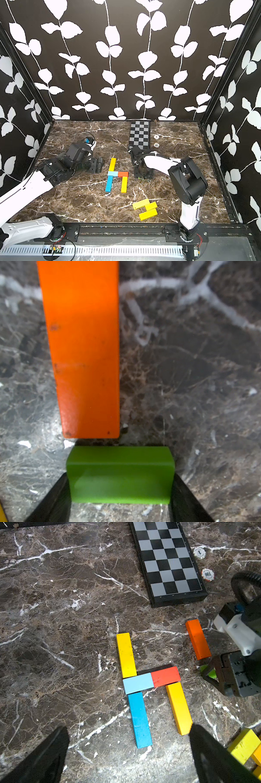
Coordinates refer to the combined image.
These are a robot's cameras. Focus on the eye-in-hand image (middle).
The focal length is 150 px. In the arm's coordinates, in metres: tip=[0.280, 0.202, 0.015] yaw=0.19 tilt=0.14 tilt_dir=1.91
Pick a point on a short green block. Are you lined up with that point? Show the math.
Short green block: pixel (119, 473)
Spot straight below the gripper: (119, 477)
Offset right in the image ≈ 0.000 m
Offset up in the image ≈ 0.012 m
Image right, in the arm's axes = (cos(yaw), sin(yaw)) = (cos(0.19), sin(0.19)) = (0.982, 0.189)
Image up, in the arm's axes = (-sin(yaw), cos(yaw)) = (-0.189, 0.982)
Move = offset right × image right + offset up × image up = 0.000 × (0.982, 0.189) + 0.012 × (-0.189, 0.982) = (-0.002, 0.012) m
Goal = tip + move = (0.280, 0.202) + (-0.002, 0.012) = (0.278, 0.214) m
Length of the move = √((-0.002)² + 0.012²) = 0.012 m
Lined up (within 0.02 m)? 0.012 < 0.02, so yes
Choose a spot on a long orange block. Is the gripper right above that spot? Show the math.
Long orange block: pixel (84, 351)
Spot straight below the gripper: (119, 477)
Offset right in the image ≈ -0.015 m
Offset up in the image ≈ 0.074 m
Image right, in the arm's axes = (cos(yaw), sin(yaw)) = (cos(0.19), sin(0.19)) = (0.982, 0.189)
Image up, in the arm's axes = (-sin(yaw), cos(yaw)) = (-0.189, 0.982)
Move = offset right × image right + offset up × image up = -0.015 × (0.982, 0.189) + 0.074 × (-0.189, 0.982) = (-0.029, 0.070) m
Goal = tip + move = (0.280, 0.202) + (-0.029, 0.070) = (0.251, 0.272) m
Length of the move = √((-0.029)² + 0.070²) = 0.076 m
Lined up (within 0.02 m)? 0.076 ≥ 0.02, so no
